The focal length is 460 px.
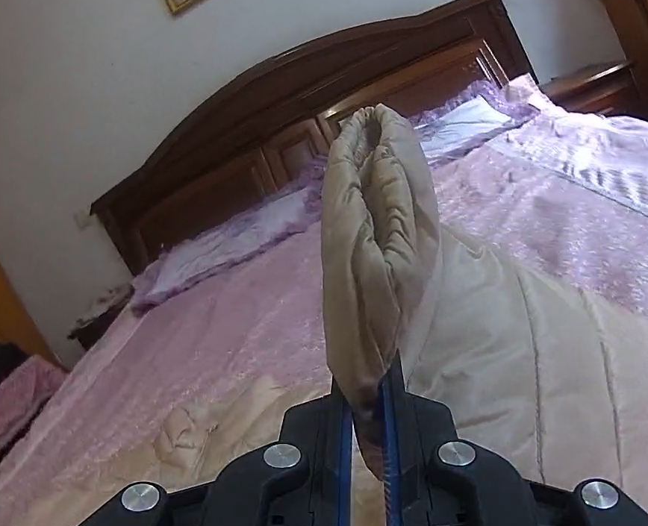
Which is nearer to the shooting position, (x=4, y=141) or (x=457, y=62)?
(x=457, y=62)

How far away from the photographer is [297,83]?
5.897 feet

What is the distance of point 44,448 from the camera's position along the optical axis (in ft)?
2.569

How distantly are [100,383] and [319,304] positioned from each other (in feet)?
2.102

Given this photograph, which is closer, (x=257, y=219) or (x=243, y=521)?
(x=243, y=521)

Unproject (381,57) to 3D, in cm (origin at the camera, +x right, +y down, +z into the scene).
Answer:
(22.0, -83.3, 172.4)

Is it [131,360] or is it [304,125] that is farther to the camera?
[304,125]

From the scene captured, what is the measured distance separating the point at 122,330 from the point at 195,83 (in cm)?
112.1

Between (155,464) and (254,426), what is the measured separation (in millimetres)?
143

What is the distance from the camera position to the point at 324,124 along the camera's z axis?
1790 millimetres

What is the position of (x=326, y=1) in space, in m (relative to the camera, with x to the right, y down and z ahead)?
(-0.007, -1.091, 1.711)

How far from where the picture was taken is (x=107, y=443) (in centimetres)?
62.8

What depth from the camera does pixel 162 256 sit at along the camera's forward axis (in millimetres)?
1900

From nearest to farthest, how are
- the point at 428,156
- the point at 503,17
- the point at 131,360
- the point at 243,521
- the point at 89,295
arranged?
the point at 243,521, the point at 131,360, the point at 428,156, the point at 503,17, the point at 89,295

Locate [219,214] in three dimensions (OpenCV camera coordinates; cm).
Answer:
(-44.5, -20.3, 191.0)

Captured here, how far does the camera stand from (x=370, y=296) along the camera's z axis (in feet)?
0.365

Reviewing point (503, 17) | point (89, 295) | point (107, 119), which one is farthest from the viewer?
point (89, 295)

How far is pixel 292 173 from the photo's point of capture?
1831 millimetres

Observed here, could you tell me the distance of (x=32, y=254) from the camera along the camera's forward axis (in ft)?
7.333

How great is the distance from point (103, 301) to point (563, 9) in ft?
8.233

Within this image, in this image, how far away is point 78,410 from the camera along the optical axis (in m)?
0.897

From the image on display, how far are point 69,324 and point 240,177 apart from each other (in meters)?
1.399

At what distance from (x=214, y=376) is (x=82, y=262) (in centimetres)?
190.4
